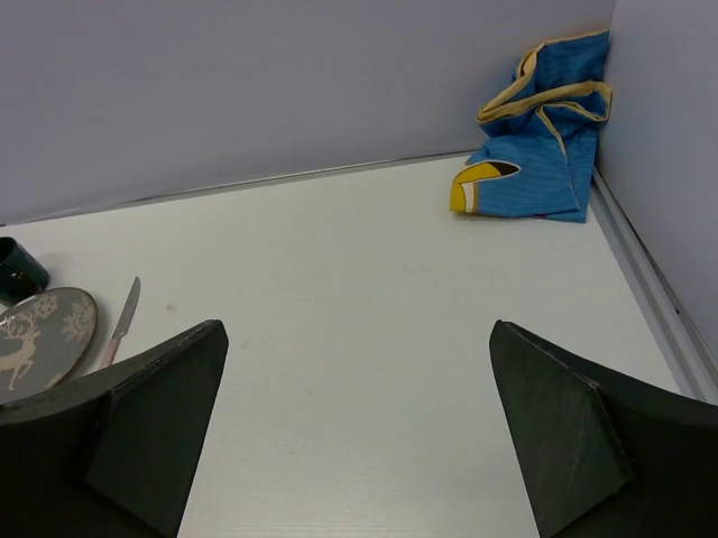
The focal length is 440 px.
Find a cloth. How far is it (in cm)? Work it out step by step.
Position in the image: (532, 170)
Edges: (516, 216), (554, 40)
Apparent size = sqrt((554 - 516)^2 + (216 - 40)^2) = 180 px
Physical size: about 26.1 cm
Depth = focal length * physical size / apparent size = 440 * 26.1 / 180 = 63.8 cm
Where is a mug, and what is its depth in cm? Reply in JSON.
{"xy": [24, 277], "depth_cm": 69.5}
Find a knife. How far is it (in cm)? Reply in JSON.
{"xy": [126, 318], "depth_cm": 65.1}
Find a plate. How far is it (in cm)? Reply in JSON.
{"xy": [48, 330], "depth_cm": 66.0}
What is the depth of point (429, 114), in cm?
73.1
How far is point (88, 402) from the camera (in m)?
0.078
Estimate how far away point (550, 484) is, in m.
0.101
